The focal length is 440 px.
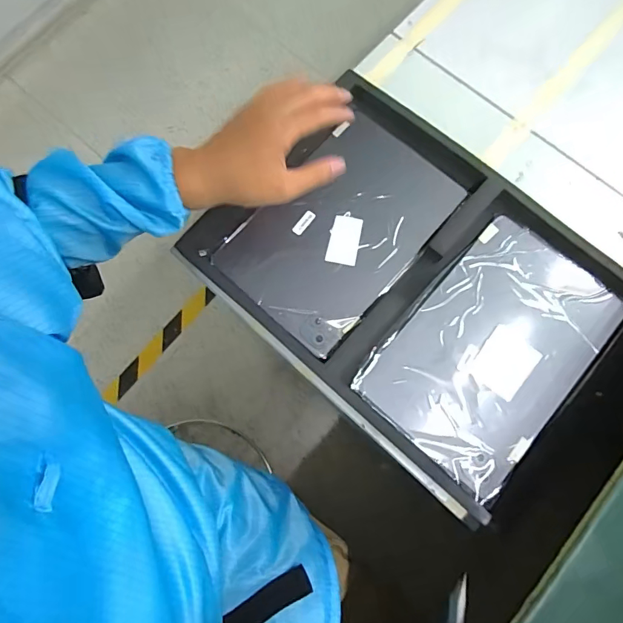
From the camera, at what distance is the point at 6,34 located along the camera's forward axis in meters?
1.141

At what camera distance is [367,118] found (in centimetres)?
51.1

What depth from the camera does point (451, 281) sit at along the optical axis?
47.3cm

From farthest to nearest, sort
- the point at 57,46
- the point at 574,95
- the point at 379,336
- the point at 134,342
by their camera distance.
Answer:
the point at 57,46 > the point at 134,342 > the point at 574,95 > the point at 379,336

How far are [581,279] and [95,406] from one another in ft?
1.562

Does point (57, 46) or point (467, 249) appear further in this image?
point (57, 46)

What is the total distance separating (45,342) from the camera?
0.850 ft

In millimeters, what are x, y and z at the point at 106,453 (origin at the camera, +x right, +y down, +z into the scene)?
(-138, 95, 289)

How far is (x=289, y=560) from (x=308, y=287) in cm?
29.9

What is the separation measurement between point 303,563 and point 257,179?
1.339 feet

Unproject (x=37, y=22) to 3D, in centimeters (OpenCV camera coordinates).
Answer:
(-76.7, -80.8, 116.5)

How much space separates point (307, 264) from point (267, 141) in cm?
14.3

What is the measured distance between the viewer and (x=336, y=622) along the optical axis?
472mm

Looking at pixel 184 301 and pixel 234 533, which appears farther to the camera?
pixel 184 301

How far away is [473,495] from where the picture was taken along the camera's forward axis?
0.425 m

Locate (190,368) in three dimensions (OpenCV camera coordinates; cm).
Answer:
(-29.3, 13.7, 104.4)

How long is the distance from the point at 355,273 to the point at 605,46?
42.7 centimetres

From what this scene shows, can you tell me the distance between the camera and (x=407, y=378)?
18.01 inches

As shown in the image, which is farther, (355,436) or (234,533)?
(355,436)

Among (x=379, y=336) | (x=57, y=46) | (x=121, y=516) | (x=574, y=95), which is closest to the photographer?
(x=121, y=516)

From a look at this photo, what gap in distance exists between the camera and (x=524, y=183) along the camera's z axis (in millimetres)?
514

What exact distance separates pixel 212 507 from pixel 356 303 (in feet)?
0.885

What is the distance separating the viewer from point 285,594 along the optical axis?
47.0 cm
